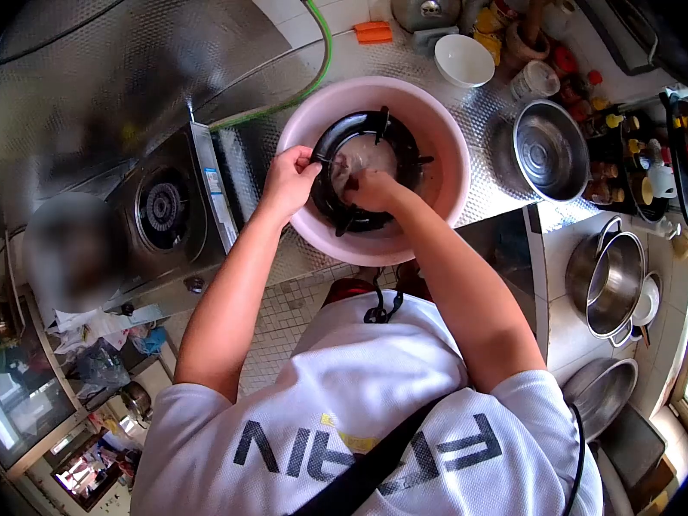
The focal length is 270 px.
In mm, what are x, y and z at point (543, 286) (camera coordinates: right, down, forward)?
(513, 71, 538)

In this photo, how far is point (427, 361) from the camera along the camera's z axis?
0.268 m

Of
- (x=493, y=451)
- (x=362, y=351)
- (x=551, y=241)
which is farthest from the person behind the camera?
(x=551, y=241)

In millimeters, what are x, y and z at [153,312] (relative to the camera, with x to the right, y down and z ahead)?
(-656, 184, 729)

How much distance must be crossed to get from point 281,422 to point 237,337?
0.498 feet

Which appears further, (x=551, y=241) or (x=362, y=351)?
(x=551, y=241)

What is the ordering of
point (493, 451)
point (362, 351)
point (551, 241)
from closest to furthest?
point (493, 451) < point (362, 351) < point (551, 241)

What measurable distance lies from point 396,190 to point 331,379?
25.5 cm

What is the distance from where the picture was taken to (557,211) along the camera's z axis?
0.467 metres

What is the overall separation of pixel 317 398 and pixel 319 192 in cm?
33.6

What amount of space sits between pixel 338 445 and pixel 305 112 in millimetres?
460

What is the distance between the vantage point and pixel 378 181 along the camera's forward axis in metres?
0.382

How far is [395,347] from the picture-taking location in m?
0.281

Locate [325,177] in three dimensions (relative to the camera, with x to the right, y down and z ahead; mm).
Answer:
(-30, -134, 428)

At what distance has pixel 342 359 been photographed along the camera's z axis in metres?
0.274

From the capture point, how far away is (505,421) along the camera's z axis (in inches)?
6.18

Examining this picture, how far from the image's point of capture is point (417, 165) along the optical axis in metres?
0.465

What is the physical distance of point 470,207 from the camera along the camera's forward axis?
0.511 m

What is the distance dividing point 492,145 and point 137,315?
3.967 ft

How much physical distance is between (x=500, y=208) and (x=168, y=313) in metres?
0.988

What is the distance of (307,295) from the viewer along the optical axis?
1406 millimetres
